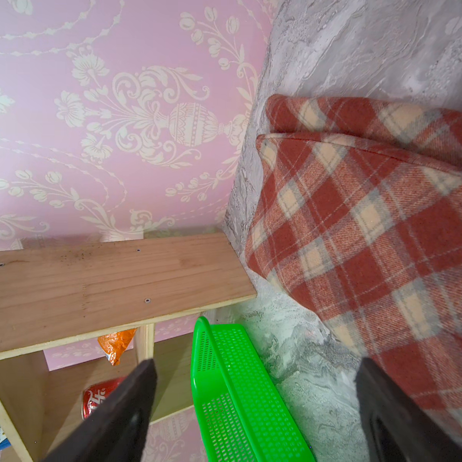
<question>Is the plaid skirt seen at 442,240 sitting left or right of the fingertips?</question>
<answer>Right</answer>
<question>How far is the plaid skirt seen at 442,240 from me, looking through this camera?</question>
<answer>8.3 in</answer>
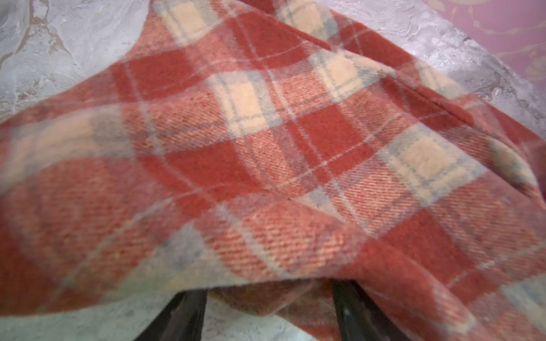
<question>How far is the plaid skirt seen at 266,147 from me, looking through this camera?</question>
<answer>5.0 in</answer>
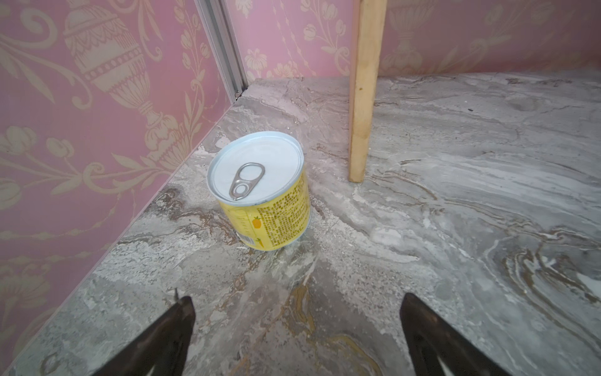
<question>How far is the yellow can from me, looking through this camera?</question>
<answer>5.6 in</answer>
